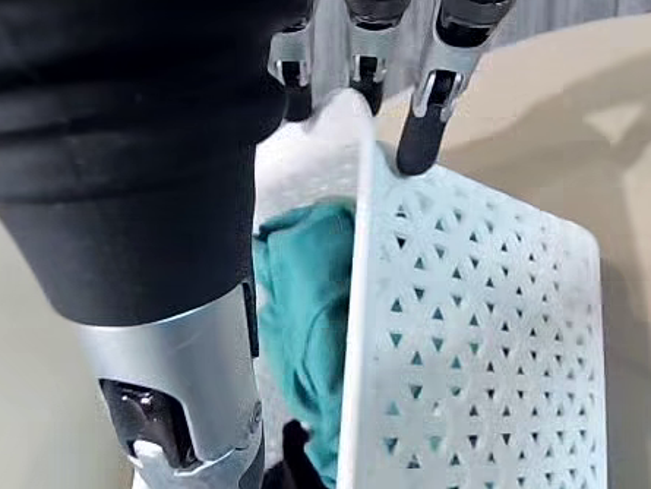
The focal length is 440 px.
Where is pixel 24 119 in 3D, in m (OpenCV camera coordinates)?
(-0.029, -0.012, 0.042)

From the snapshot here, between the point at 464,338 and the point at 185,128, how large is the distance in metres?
0.136

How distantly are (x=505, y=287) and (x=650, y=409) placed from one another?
0.108 meters

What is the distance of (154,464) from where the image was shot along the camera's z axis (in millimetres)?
68

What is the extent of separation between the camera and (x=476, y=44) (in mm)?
120

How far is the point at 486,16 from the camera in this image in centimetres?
10.3

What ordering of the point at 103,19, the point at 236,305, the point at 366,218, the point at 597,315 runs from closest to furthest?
the point at 103,19, the point at 236,305, the point at 366,218, the point at 597,315

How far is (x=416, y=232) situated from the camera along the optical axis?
0.150 m

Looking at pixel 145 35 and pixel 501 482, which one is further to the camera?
pixel 501 482

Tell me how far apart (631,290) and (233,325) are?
0.217 meters

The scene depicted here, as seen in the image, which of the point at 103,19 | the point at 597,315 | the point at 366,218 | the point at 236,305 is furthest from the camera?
the point at 597,315

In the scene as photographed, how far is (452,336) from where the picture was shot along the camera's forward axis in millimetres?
154

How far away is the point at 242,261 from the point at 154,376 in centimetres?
1.9

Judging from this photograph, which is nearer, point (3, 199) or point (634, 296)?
point (3, 199)

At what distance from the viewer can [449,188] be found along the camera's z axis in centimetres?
16.3

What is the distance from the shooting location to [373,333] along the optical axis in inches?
5.28

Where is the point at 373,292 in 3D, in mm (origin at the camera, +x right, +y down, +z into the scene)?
(15, 14, 136)

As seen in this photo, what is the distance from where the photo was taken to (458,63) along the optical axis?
12.5 cm

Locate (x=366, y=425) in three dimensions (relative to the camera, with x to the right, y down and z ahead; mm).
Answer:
(12, 52, 130)

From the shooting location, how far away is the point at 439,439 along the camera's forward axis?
0.479ft

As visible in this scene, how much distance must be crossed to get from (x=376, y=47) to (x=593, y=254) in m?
0.151

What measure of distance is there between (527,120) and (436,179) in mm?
111

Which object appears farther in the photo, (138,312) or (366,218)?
(366,218)
